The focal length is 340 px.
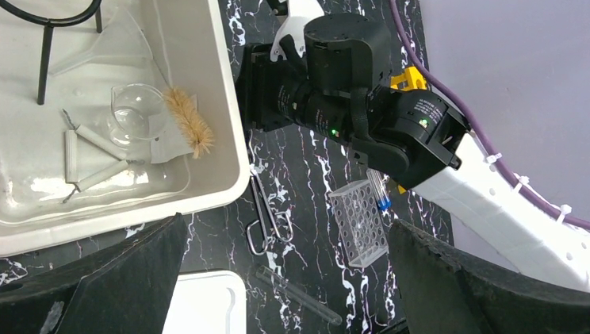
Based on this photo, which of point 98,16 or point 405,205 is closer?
point 98,16

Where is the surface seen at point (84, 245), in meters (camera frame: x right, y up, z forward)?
(-0.221, -0.083, 0.352)

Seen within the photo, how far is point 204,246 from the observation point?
1.421ft

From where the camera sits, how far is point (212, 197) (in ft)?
0.960

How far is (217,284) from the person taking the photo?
0.428 meters

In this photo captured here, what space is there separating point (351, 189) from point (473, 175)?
290mm

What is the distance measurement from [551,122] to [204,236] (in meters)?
0.708

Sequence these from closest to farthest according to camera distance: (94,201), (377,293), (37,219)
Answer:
(37,219)
(94,201)
(377,293)

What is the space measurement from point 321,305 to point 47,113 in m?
0.446

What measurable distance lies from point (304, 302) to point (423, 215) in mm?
370

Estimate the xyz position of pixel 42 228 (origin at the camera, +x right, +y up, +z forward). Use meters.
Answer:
(-0.167, -0.041, 0.220)

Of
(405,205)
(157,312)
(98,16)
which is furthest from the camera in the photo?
(405,205)

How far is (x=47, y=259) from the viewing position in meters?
0.330

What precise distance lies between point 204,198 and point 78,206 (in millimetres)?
156

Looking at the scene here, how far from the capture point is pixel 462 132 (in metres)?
0.306

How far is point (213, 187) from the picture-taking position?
1.059 ft

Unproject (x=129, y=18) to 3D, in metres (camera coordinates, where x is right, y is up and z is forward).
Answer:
(-0.195, 0.175, 0.405)

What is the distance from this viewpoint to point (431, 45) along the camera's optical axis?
0.876 m

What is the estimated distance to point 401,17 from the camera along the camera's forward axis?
80.2 centimetres

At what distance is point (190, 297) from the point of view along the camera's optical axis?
40.4cm

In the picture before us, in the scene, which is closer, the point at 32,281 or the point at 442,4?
the point at 32,281

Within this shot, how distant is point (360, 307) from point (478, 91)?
560 millimetres

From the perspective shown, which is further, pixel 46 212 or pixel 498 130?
pixel 498 130
